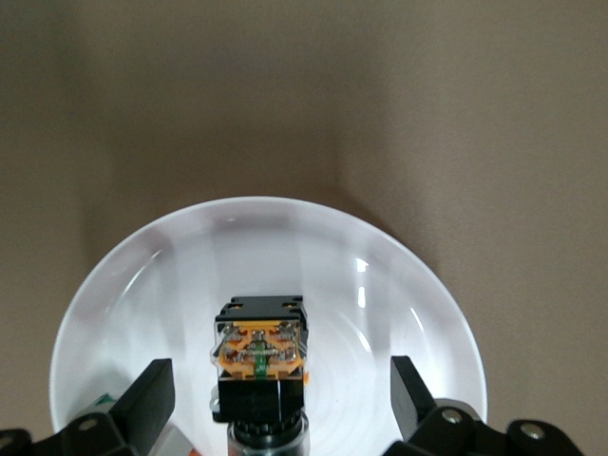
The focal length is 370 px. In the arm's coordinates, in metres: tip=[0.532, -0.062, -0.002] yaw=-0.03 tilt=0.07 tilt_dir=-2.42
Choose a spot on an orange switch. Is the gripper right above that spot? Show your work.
Orange switch: pixel (261, 355)
Going straight down, the gripper lands at: (282, 363)
Gap right in the picture ≈ -0.004 m
Gap up in the picture ≈ 0.020 m
Picture right, in the arm's axes = (cos(yaw), sin(yaw)) = (cos(-0.03), sin(-0.03)) = (1.000, -0.030)
Picture up, in the arm's axes = (-sin(yaw), cos(yaw)) = (0.030, 1.000)
Move = gap right * picture right + gap up * picture up = -0.004 * (1.000, -0.030) + 0.020 * (0.030, 1.000) = (-0.003, 0.020) m
Goal = tip + move = (0.532, -0.062) + (-0.003, 0.020) = (0.529, -0.042) m
Distance to move = sqrt((-0.003)^2 + 0.020^2) = 0.02022 m
Lined up (within 0.02 m)? 0.02022 >= 0.02, so no
